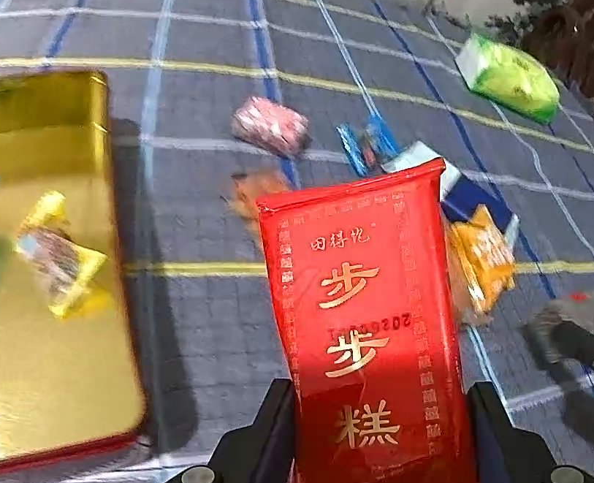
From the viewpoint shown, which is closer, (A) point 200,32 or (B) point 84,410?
(B) point 84,410

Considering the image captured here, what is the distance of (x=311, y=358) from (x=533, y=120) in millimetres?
583

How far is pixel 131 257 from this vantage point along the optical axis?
0.820 ft

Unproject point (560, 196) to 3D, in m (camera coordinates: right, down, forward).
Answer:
(0.291, -0.056, 0.441)

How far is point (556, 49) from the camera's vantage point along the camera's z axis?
119.3 cm

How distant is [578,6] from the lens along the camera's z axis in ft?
3.785

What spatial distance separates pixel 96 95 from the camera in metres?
0.277

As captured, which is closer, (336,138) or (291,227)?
(291,227)

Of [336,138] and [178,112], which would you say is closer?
[178,112]

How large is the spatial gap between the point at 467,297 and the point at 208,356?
6.74 inches

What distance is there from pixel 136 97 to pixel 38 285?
18.0cm

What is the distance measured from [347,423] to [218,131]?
279mm

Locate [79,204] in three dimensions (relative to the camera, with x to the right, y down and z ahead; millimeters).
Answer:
(-138, -25, 260)

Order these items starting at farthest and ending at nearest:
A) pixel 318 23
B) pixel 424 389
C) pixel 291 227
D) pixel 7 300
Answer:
pixel 318 23 > pixel 7 300 > pixel 291 227 > pixel 424 389

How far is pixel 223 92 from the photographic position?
1.217 ft

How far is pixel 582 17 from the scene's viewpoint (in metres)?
1.179

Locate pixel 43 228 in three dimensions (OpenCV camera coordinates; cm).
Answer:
(-13.9, -1.0, 21.6)

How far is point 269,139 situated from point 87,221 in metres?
0.143

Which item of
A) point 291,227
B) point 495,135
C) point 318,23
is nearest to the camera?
point 291,227

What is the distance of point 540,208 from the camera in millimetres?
411

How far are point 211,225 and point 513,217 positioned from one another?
0.823ft

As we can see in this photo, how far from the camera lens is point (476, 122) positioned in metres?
0.478

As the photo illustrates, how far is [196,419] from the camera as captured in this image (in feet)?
0.669
